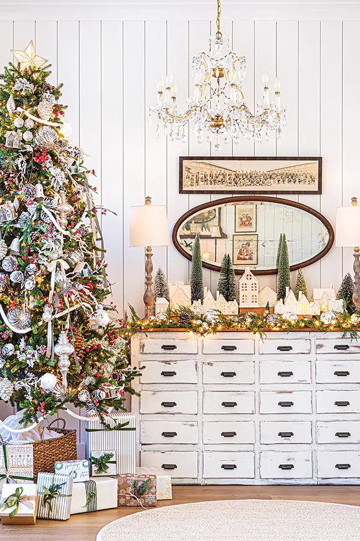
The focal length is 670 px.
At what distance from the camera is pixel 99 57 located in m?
4.49

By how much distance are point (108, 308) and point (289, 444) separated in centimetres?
137

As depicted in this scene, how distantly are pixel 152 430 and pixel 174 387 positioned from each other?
286 mm

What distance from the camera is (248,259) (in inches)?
176

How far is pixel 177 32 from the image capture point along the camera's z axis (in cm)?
449

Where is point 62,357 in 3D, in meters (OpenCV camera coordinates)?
(-0.60, 0.44, 3.41)

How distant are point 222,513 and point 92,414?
86cm

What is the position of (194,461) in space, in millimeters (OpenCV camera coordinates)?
(83, 1143, 4009)

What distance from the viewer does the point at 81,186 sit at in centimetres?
368

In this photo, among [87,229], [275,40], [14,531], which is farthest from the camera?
[275,40]

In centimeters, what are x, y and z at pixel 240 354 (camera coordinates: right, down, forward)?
(37, 50, 404)

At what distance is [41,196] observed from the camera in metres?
3.48

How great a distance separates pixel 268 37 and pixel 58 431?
2904 millimetres

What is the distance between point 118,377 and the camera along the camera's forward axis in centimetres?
383

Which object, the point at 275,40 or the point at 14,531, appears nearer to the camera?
the point at 14,531

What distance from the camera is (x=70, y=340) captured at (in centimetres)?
354

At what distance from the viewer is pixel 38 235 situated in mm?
3463

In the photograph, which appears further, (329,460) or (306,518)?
(329,460)

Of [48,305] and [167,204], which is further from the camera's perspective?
[167,204]

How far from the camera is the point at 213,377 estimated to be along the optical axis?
159 inches

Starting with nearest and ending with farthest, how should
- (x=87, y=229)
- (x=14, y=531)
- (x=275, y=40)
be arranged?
(x=14, y=531), (x=87, y=229), (x=275, y=40)

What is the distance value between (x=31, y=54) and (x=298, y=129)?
1.87 metres

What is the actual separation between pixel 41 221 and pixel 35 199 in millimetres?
126
